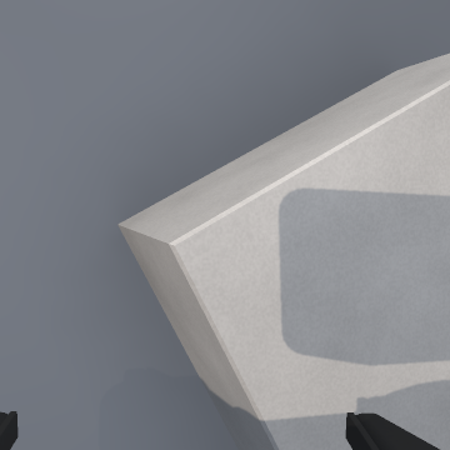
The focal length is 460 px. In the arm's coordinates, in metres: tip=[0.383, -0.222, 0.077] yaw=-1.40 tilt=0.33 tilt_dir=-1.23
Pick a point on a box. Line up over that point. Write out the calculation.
Box: pixel (391, 260)
Going straight down, the gripper lands at: (127, 341)
Offset right in the image ≈ 0.053 m
Offset up in the image ≈ 0.032 m
Image right, in the arm's axes = (cos(yaw), sin(yaw)) = (cos(-1.40), sin(-1.40)) = (0.170, -0.985)
Image up, in the arm's axes = (-sin(yaw), cos(yaw)) = (0.985, 0.170)
Move = offset right × image right + offset up × image up = 0.053 × (0.170, -0.985) + 0.032 × (0.985, 0.170) = (0.041, -0.047) m
New position = tip + move = (0.383, -0.222) + (0.041, -0.047) = (0.424, -0.269) m
Length of the move = √(0.041² + (-0.047)²) = 0.062 m
Already lined up (within 0.02 m)? 0.062 ≥ 0.02, so no
